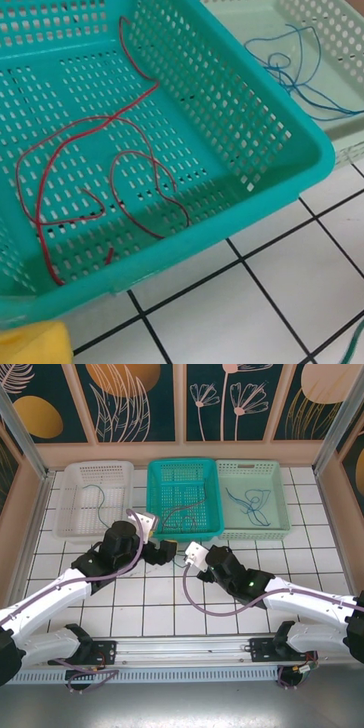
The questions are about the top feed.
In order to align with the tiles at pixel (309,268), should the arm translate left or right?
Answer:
right
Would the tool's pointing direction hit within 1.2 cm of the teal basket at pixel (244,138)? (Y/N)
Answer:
N
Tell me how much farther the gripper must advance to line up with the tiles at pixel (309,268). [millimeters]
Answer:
approx. 218 mm
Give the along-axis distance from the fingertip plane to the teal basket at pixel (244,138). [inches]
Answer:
approx. 10.6 in
